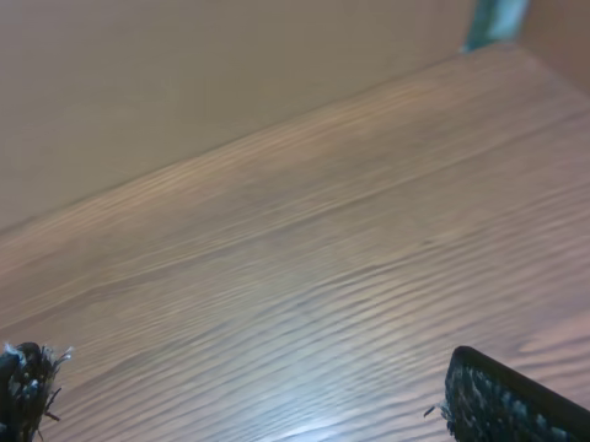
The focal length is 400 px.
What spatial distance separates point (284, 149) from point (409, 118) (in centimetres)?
16.8

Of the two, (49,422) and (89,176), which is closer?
(49,422)

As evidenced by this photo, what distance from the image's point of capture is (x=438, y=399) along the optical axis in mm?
356

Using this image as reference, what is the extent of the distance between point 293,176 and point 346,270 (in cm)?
14.8

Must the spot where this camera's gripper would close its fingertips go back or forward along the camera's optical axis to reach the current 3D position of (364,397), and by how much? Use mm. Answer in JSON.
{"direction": "forward", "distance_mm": 270}

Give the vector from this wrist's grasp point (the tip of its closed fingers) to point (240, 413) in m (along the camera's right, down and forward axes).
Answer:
(-0.042, 0.146, 0.276)

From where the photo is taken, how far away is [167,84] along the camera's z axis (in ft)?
1.53

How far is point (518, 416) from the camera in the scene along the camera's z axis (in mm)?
75

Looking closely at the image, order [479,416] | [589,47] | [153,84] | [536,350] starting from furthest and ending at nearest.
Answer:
1. [589,47]
2. [153,84]
3. [536,350]
4. [479,416]

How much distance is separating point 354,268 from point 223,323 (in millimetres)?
152

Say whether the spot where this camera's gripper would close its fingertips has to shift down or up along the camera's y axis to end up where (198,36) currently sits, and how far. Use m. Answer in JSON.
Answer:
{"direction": "up", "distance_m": 0.242}

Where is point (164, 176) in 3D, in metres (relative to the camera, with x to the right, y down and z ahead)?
(-0.187, -0.064, 0.553)

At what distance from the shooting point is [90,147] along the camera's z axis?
49.1 centimetres

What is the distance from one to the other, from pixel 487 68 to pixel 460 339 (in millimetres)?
380

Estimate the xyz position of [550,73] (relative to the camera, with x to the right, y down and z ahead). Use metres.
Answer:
(0.324, -0.190, 0.541)

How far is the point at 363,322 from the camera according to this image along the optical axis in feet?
1.31

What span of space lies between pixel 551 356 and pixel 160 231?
427 millimetres

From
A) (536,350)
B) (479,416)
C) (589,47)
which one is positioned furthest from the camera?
(589,47)

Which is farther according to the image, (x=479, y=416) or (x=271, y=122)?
(x=271, y=122)

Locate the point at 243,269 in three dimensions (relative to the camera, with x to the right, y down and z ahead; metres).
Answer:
(-0.059, 0.055, 0.452)

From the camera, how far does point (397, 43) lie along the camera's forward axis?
543mm

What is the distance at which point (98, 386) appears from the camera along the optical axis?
40.1cm

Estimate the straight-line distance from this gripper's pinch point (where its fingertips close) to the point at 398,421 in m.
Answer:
0.31

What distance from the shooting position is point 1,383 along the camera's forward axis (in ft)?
0.23

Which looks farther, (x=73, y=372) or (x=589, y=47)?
(x=589, y=47)

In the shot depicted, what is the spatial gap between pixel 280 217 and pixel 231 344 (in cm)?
15.8

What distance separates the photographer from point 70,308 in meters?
0.46
